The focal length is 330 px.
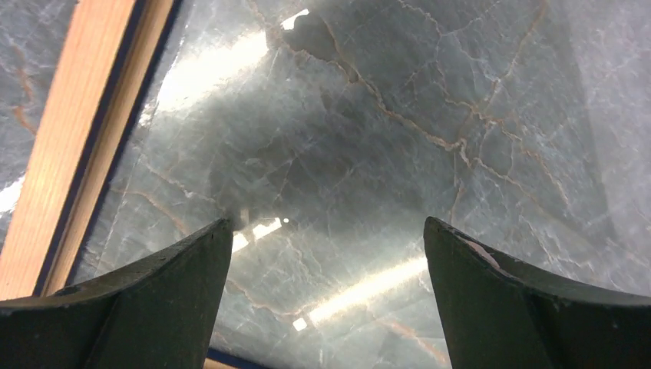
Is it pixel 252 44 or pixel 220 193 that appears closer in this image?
pixel 252 44

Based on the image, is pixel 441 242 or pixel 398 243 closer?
pixel 441 242

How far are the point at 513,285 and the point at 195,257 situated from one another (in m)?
0.093

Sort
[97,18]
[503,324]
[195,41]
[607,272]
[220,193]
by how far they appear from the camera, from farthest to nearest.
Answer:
[607,272], [220,193], [195,41], [97,18], [503,324]

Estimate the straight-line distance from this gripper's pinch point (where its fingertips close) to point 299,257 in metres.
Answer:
0.025

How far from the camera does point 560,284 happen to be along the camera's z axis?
7.6 centimetres

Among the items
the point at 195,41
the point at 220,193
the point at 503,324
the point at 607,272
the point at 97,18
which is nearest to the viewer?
the point at 503,324

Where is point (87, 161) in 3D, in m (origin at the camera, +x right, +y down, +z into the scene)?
(-0.095, -0.009, 0.128)

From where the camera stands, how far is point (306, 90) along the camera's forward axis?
13.3cm

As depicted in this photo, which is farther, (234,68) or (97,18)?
(234,68)

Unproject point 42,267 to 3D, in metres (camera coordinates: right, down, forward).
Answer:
(-0.118, 0.033, 0.135)

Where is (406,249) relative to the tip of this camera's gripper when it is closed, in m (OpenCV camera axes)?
(0.039, 0.013, 0.015)

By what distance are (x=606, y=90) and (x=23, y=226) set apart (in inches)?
9.63

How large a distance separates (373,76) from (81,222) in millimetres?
142

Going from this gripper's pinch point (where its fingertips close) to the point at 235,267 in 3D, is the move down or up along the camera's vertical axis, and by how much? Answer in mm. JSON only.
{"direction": "down", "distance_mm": 21}

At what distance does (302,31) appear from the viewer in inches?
4.94

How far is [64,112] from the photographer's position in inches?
4.41

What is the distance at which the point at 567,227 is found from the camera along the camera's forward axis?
0.167m

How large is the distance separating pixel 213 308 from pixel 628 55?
197mm

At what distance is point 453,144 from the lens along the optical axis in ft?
0.481

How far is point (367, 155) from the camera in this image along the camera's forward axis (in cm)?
14.5

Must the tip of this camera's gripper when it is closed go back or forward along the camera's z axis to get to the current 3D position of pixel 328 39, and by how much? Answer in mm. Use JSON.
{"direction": "back", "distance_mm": 22}

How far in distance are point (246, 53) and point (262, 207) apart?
0.065 meters

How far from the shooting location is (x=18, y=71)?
12.3 cm

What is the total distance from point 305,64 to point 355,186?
5.6cm

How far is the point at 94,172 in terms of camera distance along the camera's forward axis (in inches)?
5.37

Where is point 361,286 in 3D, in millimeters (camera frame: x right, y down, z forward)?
(16, 52, 171)
